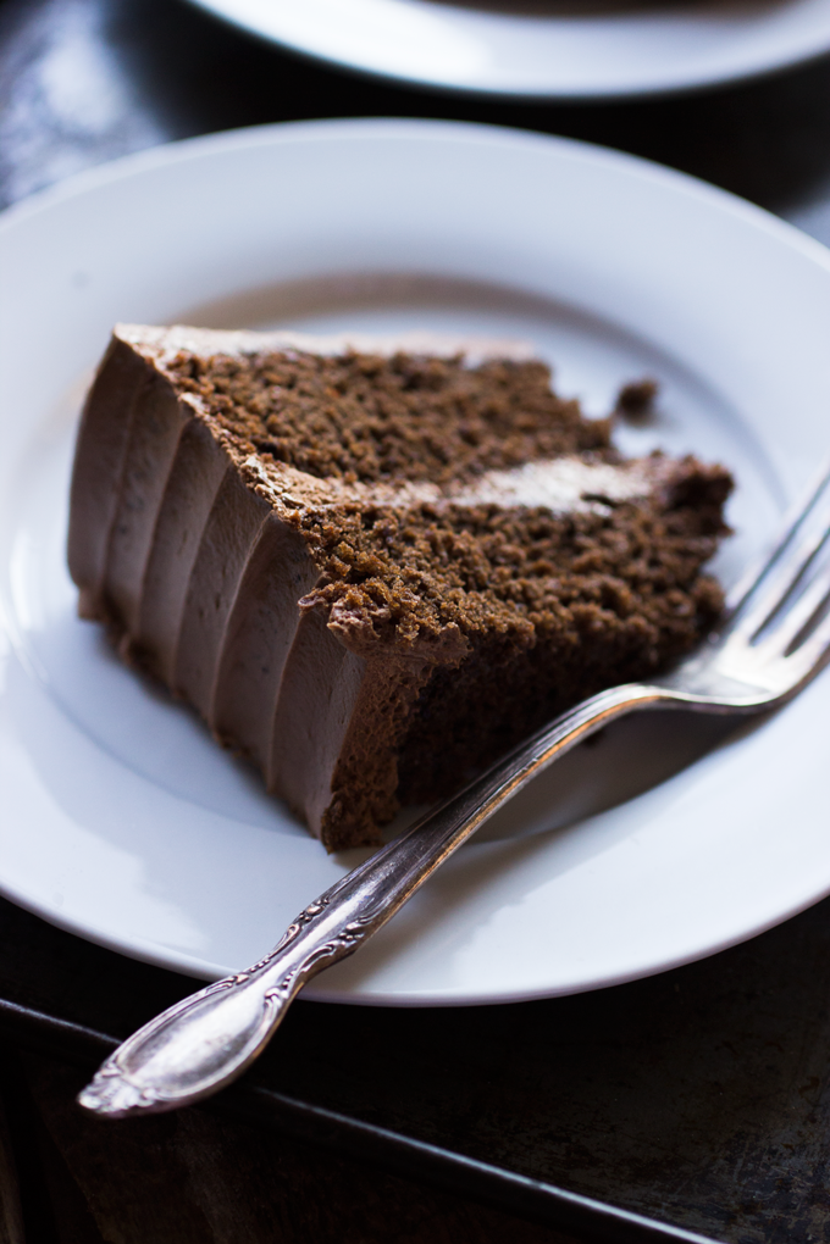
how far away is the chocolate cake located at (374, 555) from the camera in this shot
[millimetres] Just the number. 260
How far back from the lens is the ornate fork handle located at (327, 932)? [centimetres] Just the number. 23.4
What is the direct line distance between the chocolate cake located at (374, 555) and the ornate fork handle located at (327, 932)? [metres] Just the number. 0.066
